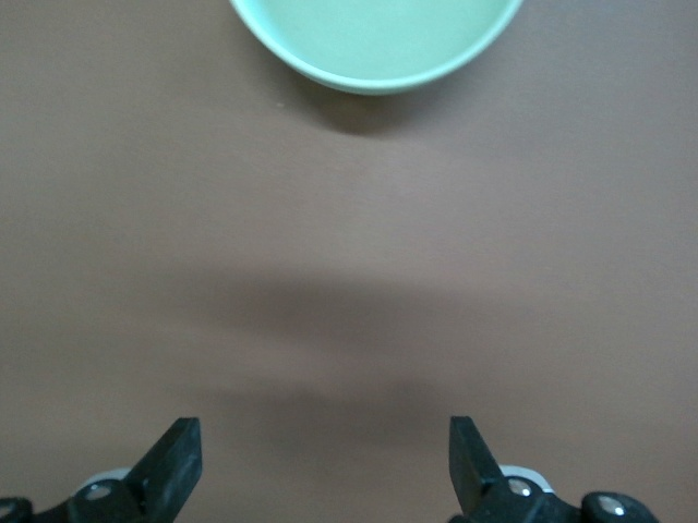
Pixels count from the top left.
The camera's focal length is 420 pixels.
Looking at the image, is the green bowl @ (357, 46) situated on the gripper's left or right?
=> right
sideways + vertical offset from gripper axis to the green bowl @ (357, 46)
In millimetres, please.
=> 13 millimetres to the right / 167 millimetres up
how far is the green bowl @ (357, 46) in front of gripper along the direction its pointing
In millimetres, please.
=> about 60 millimetres
